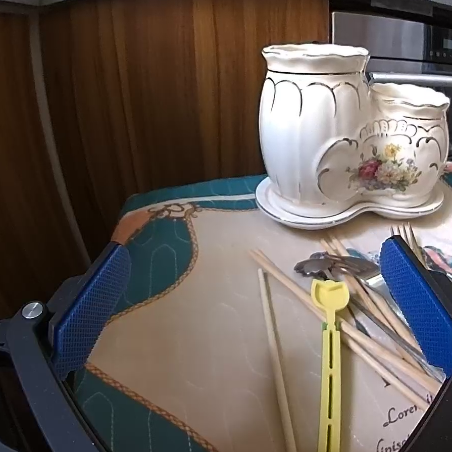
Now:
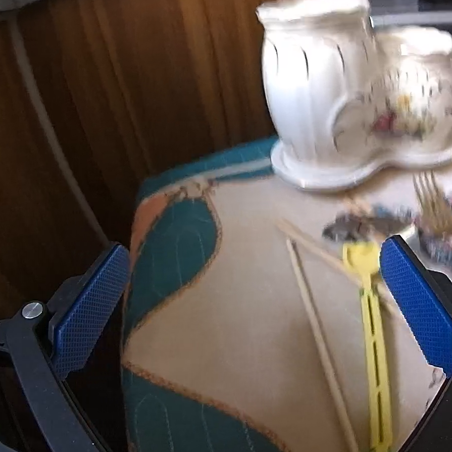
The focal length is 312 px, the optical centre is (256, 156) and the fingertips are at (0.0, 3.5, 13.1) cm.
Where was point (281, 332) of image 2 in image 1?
[241, 355]
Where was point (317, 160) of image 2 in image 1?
[300, 198]
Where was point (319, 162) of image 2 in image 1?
[301, 200]
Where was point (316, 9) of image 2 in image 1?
[317, 52]
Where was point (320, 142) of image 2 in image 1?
[304, 181]
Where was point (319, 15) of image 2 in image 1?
[318, 57]
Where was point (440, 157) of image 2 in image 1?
[421, 210]
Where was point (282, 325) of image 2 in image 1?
[242, 349]
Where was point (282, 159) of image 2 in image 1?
[266, 195]
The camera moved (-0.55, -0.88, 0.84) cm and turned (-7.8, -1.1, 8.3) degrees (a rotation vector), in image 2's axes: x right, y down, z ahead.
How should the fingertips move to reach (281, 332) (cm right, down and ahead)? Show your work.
Match in image 1: (241, 355)
Lens distortion: too large to triangulate
Depth by eye ~ 15.7 cm
Right of the camera ~ 1.4 cm
Down from the camera ~ 10.0 cm
Offset = (right, down, depth) - fingertips = (1.4, 10.0, 15.7) - (0.0, 3.5, 13.1) = (1.4, 6.5, 2.6) cm
Between the fingers? no
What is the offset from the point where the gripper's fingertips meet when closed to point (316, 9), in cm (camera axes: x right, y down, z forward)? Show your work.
Match in image 1: (317, 52)
Lens distortion: too large to triangulate
Depth by eye ~ 18.0 cm
Right of the camera ~ 3.9 cm
Down from the camera ~ -9.3 cm
Offset = (right, down, depth) - fingertips = (3.9, -9.3, 18.0) - (0.0, 3.5, 13.1) = (3.9, -12.8, 4.9) cm
Between the fingers? no
